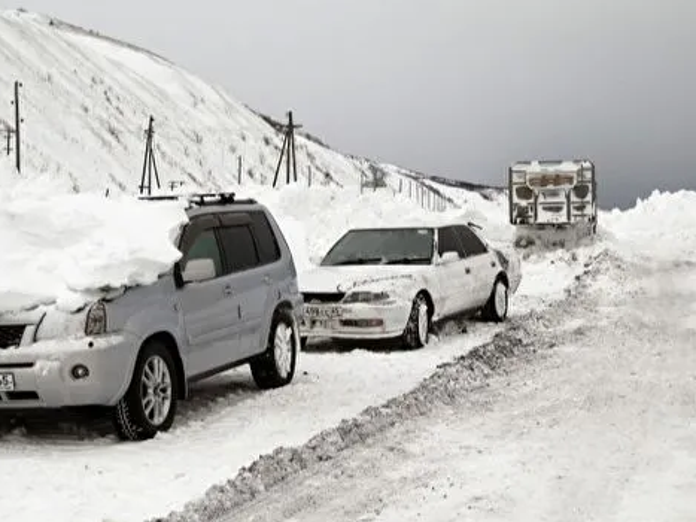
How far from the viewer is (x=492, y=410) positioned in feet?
28.4

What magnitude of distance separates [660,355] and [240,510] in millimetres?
6774

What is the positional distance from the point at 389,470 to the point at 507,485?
808 mm

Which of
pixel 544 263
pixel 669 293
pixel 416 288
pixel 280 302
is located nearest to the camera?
pixel 280 302

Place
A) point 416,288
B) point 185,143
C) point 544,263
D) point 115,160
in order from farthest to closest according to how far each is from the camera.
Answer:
point 185,143 → point 115,160 → point 544,263 → point 416,288

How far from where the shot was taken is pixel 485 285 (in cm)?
1439

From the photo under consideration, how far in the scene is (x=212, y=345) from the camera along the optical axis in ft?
28.1

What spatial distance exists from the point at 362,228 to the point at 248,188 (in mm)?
22900

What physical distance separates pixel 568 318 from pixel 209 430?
324 inches

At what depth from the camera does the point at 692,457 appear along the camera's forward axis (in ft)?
22.7

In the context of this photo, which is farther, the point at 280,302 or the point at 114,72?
the point at 114,72

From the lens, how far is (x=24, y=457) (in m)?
7.10

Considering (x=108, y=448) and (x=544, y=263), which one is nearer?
(x=108, y=448)

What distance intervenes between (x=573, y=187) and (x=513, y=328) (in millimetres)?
18459

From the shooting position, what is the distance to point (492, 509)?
5.76m

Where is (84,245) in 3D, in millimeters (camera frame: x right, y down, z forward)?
(-1967, -117, 7850)

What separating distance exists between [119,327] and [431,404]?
2.85m

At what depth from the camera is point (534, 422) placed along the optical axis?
813cm

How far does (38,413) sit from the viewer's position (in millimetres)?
8356

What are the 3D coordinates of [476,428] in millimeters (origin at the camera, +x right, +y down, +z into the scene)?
(968, 1266, 7953)

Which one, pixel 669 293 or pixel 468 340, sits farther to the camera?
pixel 669 293

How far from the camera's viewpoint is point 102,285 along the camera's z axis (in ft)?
24.2

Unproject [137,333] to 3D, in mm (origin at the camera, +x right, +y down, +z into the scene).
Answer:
(-1498, 515, 7502)
